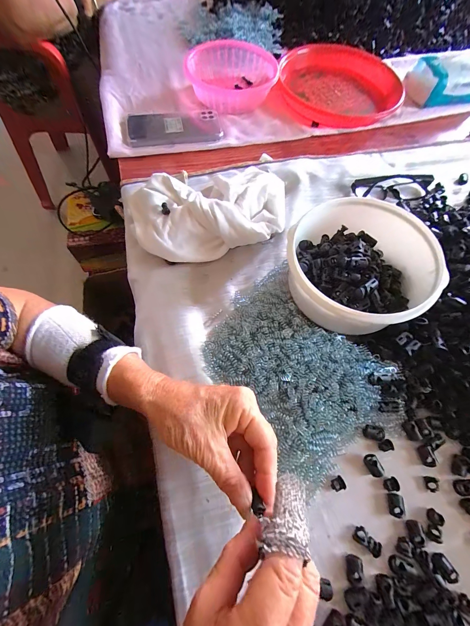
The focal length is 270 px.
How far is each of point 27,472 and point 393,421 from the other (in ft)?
1.162

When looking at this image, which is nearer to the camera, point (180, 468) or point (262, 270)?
point (180, 468)

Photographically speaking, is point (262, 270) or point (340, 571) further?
point (262, 270)

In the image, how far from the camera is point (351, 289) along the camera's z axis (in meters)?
0.293

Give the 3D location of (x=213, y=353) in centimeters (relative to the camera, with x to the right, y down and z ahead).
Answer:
(-2.6, 4.7, 31.9)

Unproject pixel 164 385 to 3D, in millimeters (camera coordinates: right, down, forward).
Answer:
(-58, 59, 222)

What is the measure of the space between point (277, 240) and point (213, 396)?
27.1 centimetres

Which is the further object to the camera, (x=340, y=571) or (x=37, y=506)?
(x=340, y=571)

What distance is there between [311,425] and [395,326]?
15.3cm

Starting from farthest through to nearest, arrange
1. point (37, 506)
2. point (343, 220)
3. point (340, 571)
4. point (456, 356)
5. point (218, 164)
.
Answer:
point (218, 164) → point (343, 220) → point (456, 356) → point (340, 571) → point (37, 506)

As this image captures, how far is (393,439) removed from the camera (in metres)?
0.293

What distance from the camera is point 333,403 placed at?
289 mm

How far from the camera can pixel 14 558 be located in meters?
0.186

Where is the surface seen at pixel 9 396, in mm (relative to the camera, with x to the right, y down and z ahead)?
(-184, 68, 220)

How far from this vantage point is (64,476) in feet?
0.819

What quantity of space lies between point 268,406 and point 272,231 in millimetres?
235

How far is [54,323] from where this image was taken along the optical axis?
0.857ft

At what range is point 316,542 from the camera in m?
0.255

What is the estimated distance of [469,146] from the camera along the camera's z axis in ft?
1.698

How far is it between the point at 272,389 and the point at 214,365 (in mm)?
71

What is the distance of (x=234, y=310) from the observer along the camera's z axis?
1.149 feet

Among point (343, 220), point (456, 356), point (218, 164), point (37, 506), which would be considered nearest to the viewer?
point (37, 506)

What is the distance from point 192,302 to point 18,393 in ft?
0.649
